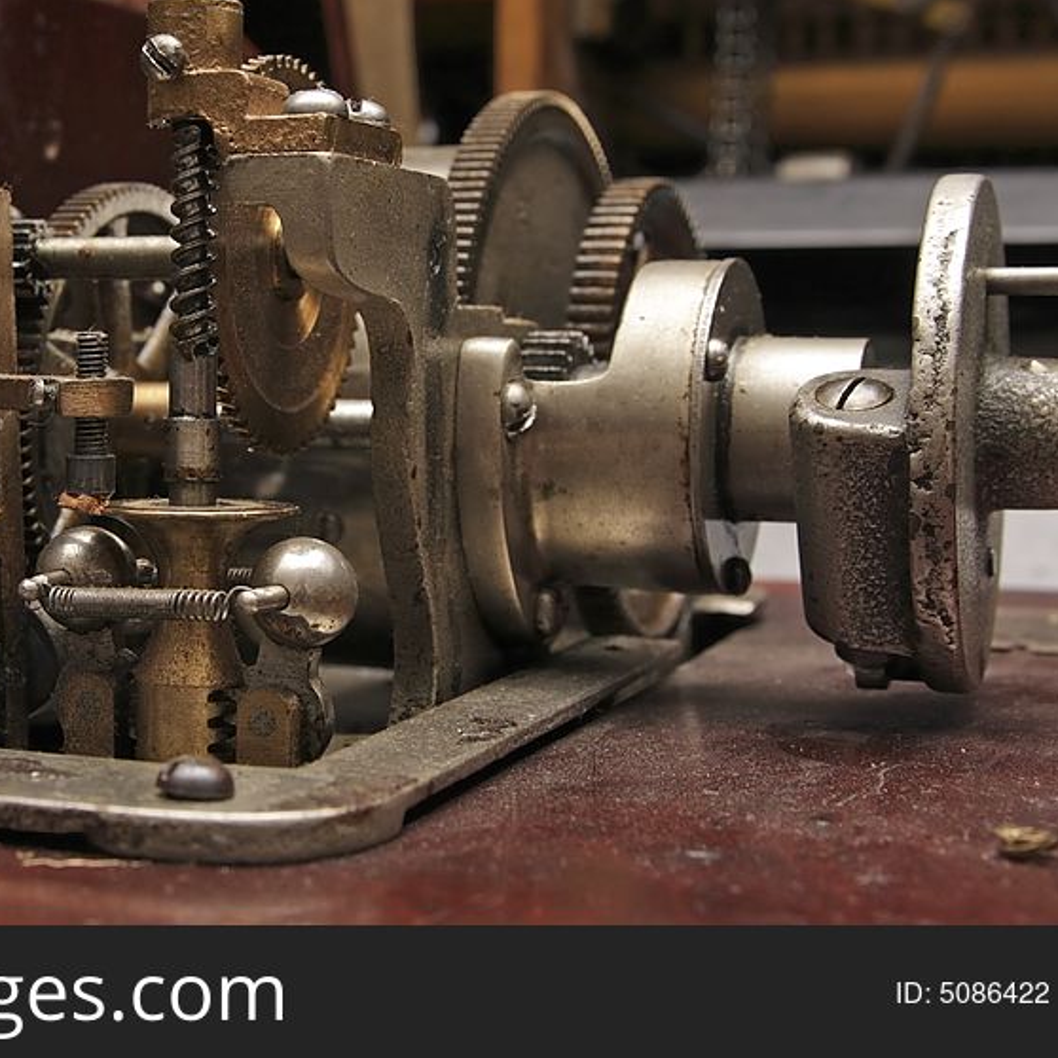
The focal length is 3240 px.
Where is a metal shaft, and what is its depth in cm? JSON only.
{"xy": [107, 258], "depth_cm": 49.3}
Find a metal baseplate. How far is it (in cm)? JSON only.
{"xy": [217, 827], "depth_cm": 39.8}
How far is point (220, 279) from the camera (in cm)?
45.8
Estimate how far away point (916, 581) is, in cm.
45.5
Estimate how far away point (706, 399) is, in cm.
49.2
